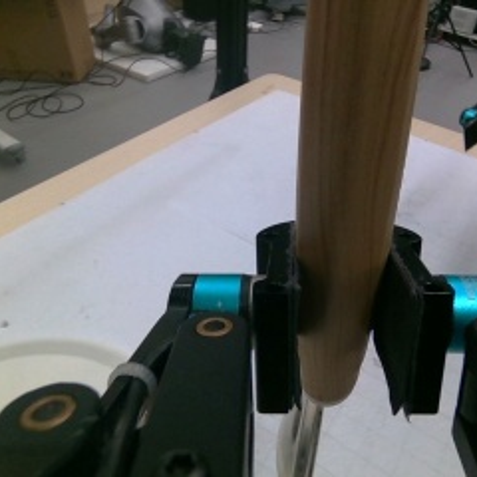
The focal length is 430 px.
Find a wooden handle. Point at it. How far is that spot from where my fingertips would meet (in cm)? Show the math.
Where the fingertips would meet: pixel (329, 266), depth ≈ 11.4 cm
Wooden handle: pixel (364, 32), depth ≈ 6.5 cm
Forward = object depth - fingertip depth = 6.5 - 11.4 = -4.9 cm
Right of the fingertips ≈ 0.1 cm
Down from the fingertips ≈ -3.8 cm
Total distance = sqrt(forward^2 + right^2 + down^2) = sqrt((-4.9)^2 + 0.1^2 + (-3.8)^2) = 6.2 cm
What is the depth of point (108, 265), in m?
0.379
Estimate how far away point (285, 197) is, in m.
0.481
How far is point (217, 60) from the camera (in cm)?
148.4
